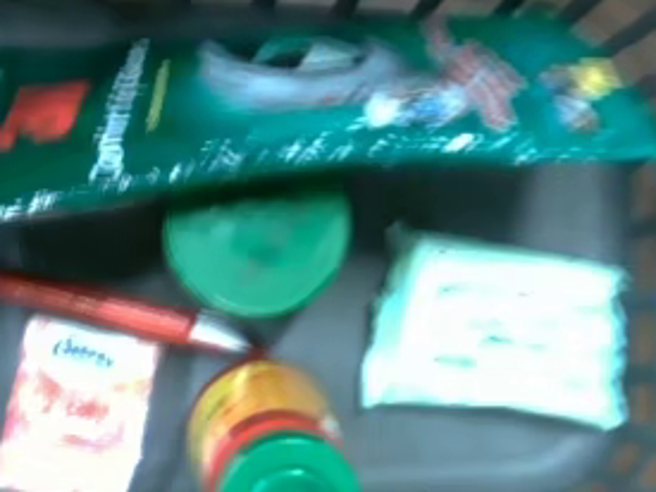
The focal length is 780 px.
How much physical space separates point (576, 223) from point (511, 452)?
0.12m

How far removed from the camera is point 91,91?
302mm

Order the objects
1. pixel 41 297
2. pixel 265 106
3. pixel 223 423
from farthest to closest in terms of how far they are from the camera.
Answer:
pixel 41 297 → pixel 265 106 → pixel 223 423

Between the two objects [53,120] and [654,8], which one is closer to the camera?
[53,120]

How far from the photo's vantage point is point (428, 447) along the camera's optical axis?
0.36 m

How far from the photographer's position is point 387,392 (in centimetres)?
34.4

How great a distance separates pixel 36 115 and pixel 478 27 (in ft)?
0.60

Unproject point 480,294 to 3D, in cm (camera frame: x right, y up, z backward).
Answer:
(6.9, -2.2, -34.4)

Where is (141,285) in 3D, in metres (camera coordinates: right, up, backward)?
(-0.082, -0.018, -0.350)

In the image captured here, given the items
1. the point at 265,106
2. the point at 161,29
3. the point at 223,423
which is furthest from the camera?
the point at 161,29

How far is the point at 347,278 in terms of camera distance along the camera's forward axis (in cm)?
36.4

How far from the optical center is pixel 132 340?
32.6 cm

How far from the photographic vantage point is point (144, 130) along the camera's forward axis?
0.27 metres

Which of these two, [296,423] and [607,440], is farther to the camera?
[607,440]

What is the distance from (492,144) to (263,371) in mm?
121

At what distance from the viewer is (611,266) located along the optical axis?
37.4 cm

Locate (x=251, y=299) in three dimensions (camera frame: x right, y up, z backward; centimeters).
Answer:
(-2.7, -1.9, -27.7)

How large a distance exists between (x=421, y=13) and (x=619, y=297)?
0.533 feet

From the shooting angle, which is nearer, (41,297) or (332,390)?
(41,297)

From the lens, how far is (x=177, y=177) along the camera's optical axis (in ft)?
0.82

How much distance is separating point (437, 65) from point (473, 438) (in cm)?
17.5

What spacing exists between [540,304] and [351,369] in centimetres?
9.2

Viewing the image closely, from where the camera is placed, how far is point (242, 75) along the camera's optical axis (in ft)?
1.01
